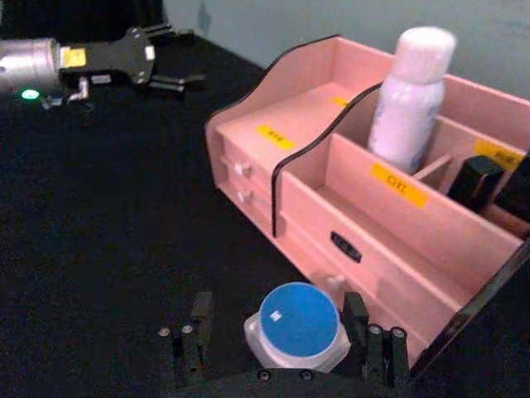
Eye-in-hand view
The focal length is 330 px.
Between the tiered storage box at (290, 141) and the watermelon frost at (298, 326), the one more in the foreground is the watermelon frost.
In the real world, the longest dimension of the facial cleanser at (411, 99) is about 9.6 cm.
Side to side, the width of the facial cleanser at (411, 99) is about 4.2 cm.
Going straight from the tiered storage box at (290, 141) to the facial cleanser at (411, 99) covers 12.2 cm.
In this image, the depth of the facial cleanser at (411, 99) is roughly 22.6 cm.
